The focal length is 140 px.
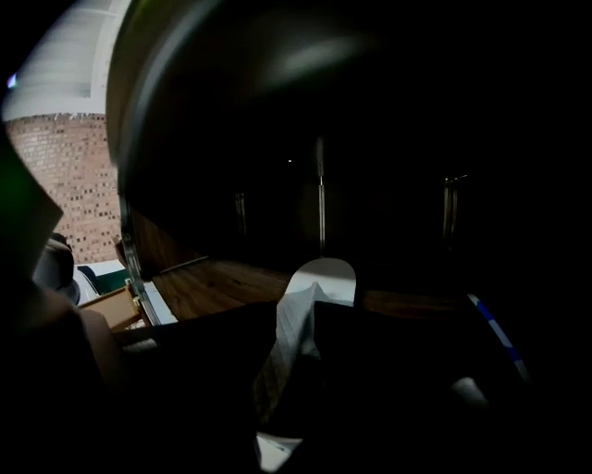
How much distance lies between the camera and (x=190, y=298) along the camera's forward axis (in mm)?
216

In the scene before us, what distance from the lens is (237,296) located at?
0.771 ft

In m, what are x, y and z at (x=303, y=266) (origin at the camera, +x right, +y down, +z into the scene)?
(0.025, 0.073, 0.301)

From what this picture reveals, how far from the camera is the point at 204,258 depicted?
43.7 cm

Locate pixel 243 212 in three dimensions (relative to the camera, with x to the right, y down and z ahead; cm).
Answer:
(-21.5, -9.1, 59.3)

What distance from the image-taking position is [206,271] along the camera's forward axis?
0.339m

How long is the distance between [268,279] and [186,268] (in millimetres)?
266

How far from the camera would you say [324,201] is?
16.27 inches

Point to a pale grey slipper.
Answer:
(314, 293)

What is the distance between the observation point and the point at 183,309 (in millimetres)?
184

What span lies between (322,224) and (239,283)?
0.289m

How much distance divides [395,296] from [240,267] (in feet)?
1.225

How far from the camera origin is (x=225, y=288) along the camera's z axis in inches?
10.33

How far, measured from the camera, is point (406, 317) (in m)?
0.156
